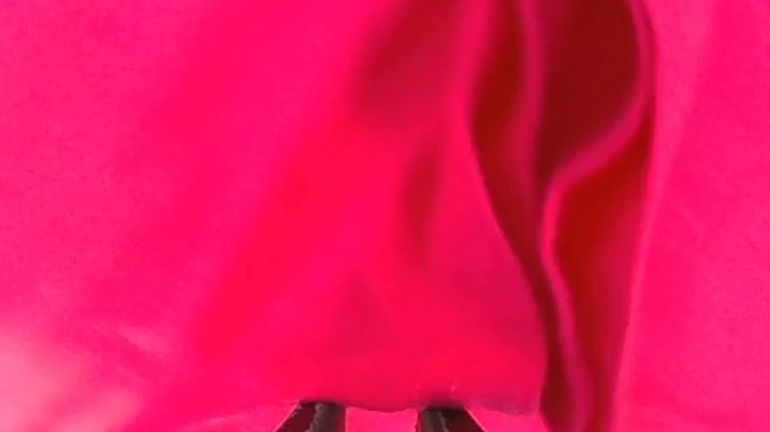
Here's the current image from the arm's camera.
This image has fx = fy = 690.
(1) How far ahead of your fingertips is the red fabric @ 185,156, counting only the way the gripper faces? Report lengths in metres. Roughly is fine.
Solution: 0.03 m.
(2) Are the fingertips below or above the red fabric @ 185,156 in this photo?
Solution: Below.
